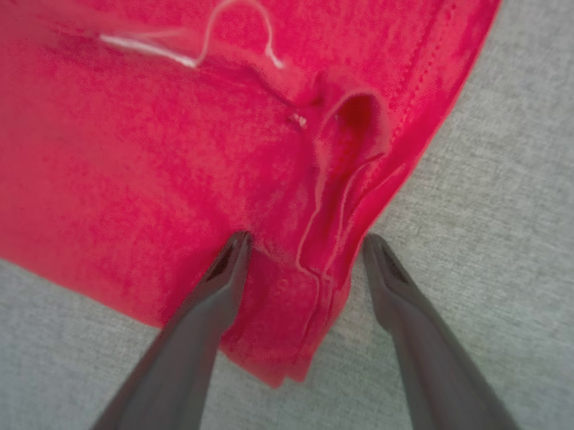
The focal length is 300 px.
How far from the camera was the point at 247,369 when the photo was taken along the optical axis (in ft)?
0.34

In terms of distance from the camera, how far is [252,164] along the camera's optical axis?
3.61 inches

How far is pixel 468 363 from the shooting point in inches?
2.38

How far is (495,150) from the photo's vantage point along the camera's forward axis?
3.23 inches

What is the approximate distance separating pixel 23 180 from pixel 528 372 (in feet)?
0.59

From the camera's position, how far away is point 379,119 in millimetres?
81

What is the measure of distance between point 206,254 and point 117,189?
0.120 feet

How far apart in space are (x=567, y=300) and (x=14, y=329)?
19.8cm

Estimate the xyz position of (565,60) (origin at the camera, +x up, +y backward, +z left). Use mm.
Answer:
(44, -78, -79)

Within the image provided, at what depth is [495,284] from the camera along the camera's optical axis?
86mm

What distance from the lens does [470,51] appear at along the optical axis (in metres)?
0.08

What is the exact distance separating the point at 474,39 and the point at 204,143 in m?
0.08

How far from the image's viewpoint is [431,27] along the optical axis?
3.10 inches

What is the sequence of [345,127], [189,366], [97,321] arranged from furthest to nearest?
[97,321] > [345,127] > [189,366]

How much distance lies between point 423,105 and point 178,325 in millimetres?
87

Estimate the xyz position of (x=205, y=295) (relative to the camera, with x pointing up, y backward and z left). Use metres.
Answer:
(-0.021, -0.077, 0.021)

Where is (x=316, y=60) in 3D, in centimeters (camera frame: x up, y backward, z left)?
(4.5, -8.4, -0.8)

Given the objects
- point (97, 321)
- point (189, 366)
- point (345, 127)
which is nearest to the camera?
point (189, 366)

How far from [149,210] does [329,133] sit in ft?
0.21

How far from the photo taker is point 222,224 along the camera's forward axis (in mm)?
96

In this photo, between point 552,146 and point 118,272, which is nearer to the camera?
point 552,146

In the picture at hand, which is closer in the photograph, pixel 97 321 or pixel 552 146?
pixel 552 146
